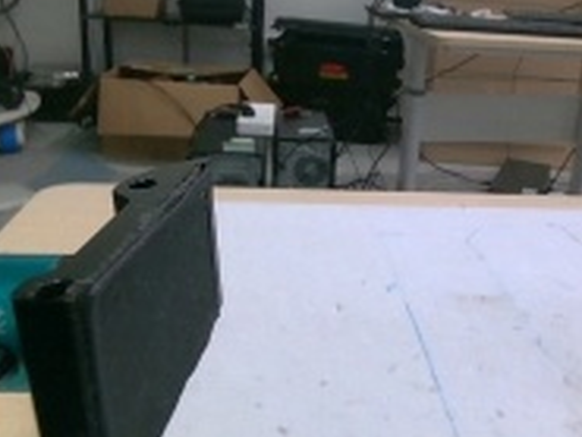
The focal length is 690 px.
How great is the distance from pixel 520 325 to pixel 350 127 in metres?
2.57

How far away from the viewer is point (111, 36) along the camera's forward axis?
10.758ft

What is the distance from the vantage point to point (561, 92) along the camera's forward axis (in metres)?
2.00

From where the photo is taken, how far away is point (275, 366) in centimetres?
28.6

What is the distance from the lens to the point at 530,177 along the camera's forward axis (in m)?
2.42

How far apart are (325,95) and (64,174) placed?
1033 millimetres

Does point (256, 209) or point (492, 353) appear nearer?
point (492, 353)

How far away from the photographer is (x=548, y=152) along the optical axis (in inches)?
104.58

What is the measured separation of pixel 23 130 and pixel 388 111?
1.46 metres

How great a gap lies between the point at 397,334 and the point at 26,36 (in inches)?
129.66

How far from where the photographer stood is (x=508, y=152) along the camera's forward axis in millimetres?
2757

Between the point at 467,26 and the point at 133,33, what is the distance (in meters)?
2.09

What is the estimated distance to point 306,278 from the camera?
1.167 ft

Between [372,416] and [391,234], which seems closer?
[372,416]

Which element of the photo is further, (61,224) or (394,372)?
(61,224)

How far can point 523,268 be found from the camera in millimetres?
367

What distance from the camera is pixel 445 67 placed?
2.55 meters

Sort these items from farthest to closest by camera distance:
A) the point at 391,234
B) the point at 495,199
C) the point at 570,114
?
1. the point at 570,114
2. the point at 495,199
3. the point at 391,234

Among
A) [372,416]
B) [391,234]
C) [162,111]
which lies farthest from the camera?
[162,111]

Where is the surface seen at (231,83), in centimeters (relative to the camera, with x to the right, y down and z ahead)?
(-21.4, -50.5, 258.0)

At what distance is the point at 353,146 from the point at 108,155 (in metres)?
0.97

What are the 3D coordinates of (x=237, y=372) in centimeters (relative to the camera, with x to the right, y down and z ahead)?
(-2.0, 6.1, 28.2)

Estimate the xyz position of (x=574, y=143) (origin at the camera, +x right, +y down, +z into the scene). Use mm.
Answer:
(885, -234, 2024)
